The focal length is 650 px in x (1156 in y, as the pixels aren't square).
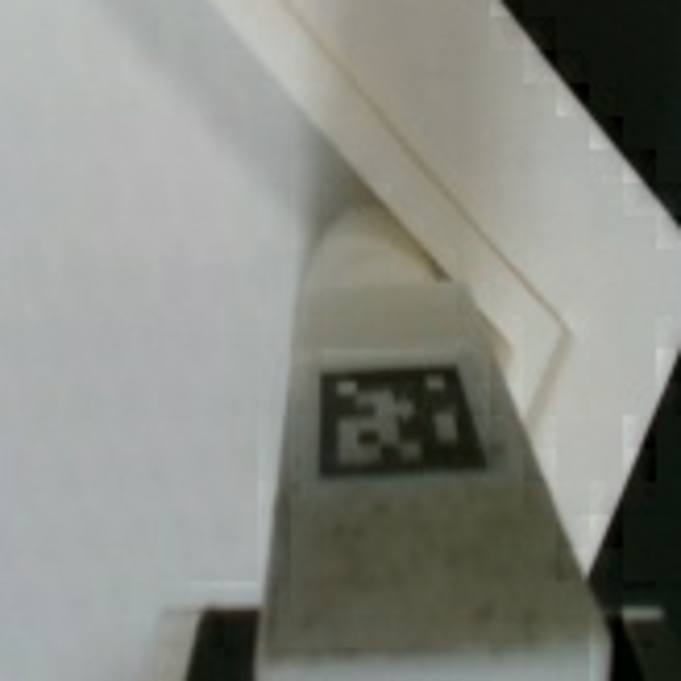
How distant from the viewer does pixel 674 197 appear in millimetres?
151

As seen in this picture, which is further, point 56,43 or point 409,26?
point 56,43

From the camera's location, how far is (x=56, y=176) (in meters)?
0.139

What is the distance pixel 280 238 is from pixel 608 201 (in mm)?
67

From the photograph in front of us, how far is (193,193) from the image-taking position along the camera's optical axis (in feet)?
0.463

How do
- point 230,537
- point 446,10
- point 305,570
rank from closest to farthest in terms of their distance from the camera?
point 305,570, point 446,10, point 230,537

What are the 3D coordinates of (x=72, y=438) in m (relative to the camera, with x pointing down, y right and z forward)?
(0.012, -0.060, 0.149)

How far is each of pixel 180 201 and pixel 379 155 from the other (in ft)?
0.158

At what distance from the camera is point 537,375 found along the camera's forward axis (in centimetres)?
12.6

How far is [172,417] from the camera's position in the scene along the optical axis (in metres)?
0.150

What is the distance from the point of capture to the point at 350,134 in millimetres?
116

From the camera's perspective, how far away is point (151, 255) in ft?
0.470

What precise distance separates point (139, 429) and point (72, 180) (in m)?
0.034

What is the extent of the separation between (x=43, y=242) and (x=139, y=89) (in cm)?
2.8

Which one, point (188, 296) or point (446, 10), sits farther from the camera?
point (188, 296)

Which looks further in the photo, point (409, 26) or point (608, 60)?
point (608, 60)

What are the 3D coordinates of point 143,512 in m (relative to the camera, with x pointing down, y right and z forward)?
(0.022, -0.045, 0.154)

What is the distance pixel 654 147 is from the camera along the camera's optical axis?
148mm

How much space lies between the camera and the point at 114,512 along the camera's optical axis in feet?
0.503

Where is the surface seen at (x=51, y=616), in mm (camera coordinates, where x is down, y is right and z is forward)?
(36, -67, 157)

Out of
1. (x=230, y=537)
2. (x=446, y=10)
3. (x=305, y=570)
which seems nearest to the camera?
(x=305, y=570)

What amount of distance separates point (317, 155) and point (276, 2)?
0.032 m
